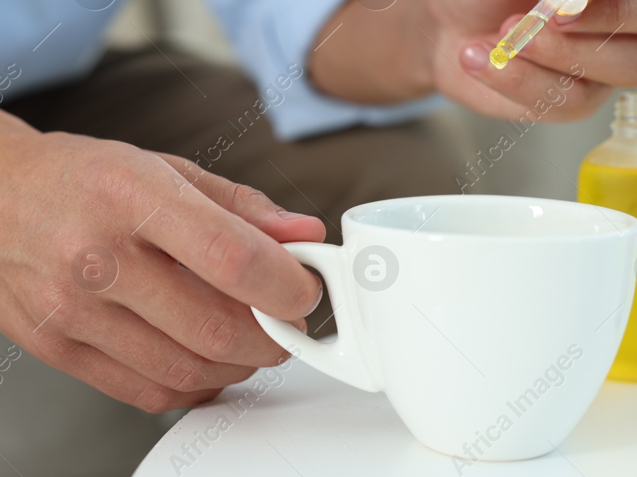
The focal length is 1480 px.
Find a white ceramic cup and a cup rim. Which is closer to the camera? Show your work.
White ceramic cup: at (476, 314), depth ≈ 47.1 cm
Cup rim: at (477, 199), depth ≈ 52.6 cm
Depths: 47.1 < 52.6
Answer: white ceramic cup
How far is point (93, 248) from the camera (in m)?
0.525
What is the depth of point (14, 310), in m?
0.561
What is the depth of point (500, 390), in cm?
48.1
